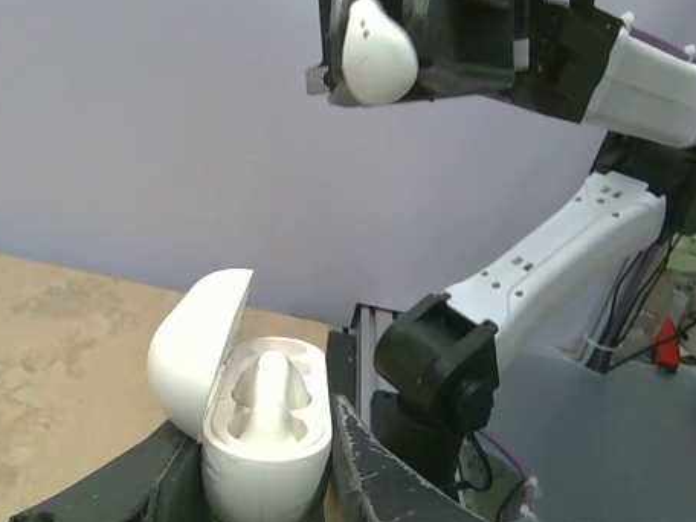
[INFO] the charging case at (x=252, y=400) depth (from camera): 11.3 cm
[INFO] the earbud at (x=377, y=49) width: 1.5 cm
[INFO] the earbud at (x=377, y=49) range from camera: 12.5 cm
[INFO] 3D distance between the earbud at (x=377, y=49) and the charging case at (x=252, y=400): 7.7 cm
